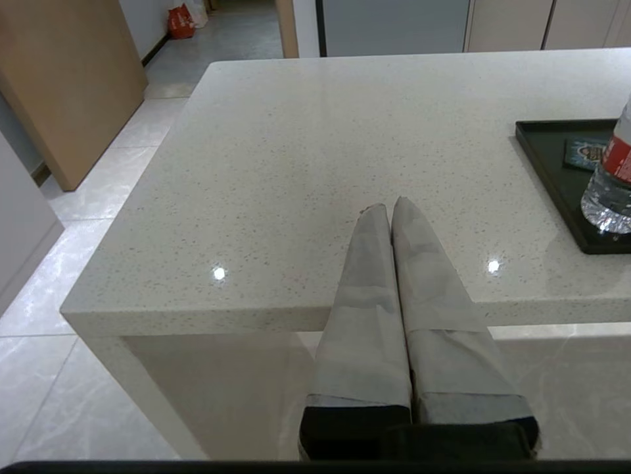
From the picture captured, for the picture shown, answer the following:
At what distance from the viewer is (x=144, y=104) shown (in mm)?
2861

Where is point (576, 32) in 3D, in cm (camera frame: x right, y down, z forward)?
(118.1, -92.4, 180.8)

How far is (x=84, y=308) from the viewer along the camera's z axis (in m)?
0.399

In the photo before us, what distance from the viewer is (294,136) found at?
23.83 inches

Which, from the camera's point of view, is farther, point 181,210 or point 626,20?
point 626,20

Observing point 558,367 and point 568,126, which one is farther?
point 558,367

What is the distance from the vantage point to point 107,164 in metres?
2.281

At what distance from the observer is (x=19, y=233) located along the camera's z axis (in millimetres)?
1650

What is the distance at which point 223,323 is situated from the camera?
1.281 ft

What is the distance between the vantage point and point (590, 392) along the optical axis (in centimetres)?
111.2

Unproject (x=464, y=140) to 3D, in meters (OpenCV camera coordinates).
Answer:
(0.205, -0.132, 0.565)

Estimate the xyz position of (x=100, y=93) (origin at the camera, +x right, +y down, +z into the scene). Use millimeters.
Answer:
(-1157, -774, 2388)

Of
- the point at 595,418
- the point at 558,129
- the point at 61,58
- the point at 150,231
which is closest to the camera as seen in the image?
the point at 150,231

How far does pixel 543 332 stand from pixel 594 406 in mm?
242

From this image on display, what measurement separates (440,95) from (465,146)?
0.520 ft

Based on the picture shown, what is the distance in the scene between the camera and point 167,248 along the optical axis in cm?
44.3

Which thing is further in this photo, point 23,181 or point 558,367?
point 23,181

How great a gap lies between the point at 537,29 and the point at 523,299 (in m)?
1.924

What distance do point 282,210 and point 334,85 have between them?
1.143ft

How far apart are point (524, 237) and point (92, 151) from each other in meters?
2.330

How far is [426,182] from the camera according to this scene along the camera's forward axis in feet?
1.645

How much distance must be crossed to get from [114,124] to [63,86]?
463mm

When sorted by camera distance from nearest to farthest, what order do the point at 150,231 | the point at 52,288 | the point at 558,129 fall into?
the point at 150,231
the point at 558,129
the point at 52,288
